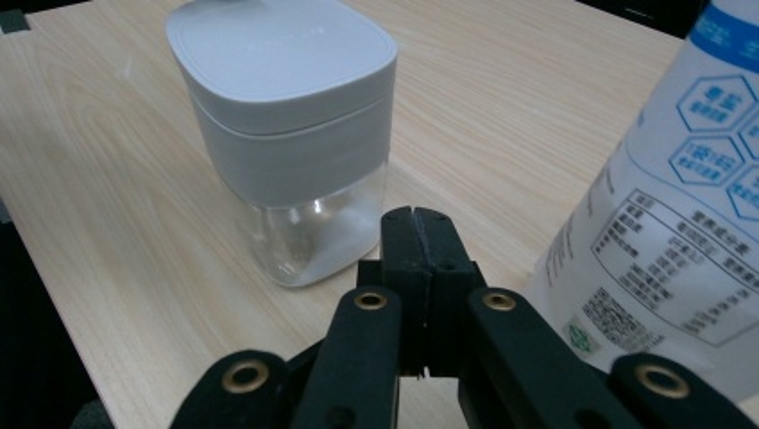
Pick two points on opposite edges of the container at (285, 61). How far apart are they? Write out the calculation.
Physical span ≈ 7.2 cm
Opposite edges: (210, 157), (392, 93)
Span in pixels = √((392 − 210)² + (157 − 93)²) = 193 px
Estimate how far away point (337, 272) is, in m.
0.211
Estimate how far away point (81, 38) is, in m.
0.357
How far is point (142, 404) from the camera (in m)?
0.164
